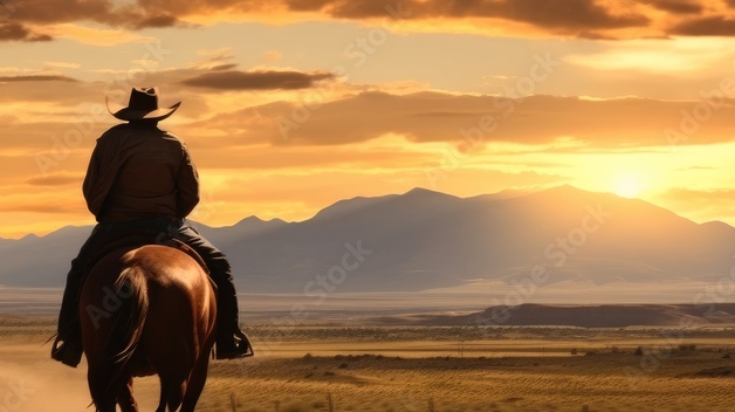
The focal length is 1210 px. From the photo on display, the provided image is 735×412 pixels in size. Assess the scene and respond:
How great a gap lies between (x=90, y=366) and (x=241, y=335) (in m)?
2.72

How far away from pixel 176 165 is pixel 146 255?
163 centimetres

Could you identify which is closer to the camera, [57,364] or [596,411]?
[596,411]

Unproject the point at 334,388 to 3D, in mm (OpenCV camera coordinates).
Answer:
(-1427, 7785, 51618)

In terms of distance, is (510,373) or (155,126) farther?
(510,373)

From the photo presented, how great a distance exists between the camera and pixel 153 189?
1431cm

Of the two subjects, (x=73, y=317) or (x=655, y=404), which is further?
(x=655, y=404)

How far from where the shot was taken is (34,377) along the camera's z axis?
44195 mm

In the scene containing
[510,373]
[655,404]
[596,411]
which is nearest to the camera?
[596,411]

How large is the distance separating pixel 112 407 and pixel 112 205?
2650 millimetres

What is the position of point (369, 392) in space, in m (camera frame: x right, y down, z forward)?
(0.07, 7.44, 48.07)

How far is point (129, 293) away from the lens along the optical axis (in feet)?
40.6

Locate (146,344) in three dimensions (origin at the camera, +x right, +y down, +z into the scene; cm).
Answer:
(-230, 145, 1269)

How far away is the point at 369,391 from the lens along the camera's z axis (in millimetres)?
49255

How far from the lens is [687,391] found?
178ft

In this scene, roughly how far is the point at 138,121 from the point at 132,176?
31.1 inches

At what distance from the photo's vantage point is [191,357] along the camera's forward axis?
13.0 meters

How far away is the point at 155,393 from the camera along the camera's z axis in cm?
3951

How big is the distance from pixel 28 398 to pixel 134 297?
1937cm

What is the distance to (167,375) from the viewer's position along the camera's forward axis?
12753 mm

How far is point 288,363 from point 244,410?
166 feet

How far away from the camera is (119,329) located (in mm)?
12370

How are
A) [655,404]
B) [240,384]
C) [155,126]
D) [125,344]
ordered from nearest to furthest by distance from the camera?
1. [125,344]
2. [155,126]
3. [655,404]
4. [240,384]
